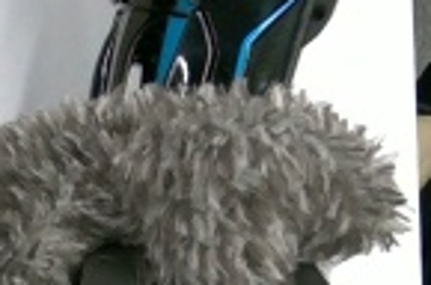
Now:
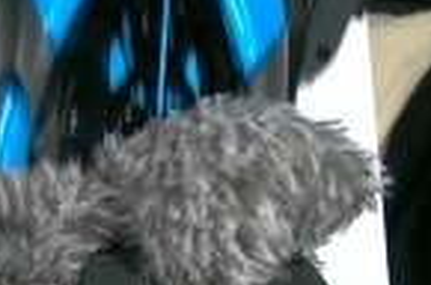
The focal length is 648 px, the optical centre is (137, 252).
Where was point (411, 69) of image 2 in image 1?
out of view
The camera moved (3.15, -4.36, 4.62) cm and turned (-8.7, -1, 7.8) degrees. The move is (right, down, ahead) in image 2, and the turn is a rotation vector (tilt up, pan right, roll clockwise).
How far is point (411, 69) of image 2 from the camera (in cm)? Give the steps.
In image 1: out of view, so can't triangulate
Depth by eye ≈ 29.4 cm
